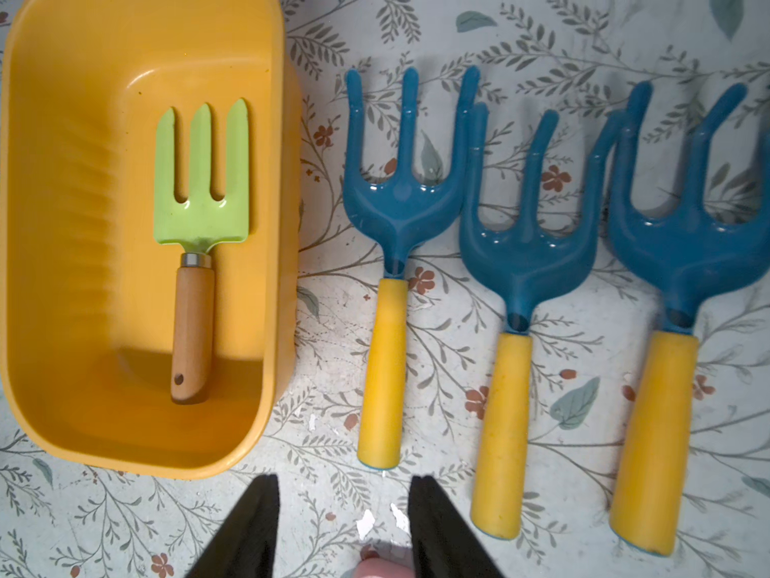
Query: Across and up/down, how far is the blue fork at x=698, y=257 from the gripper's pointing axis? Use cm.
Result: right 17.6; up 2.9
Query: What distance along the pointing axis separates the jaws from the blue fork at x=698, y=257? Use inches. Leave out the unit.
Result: 4.0
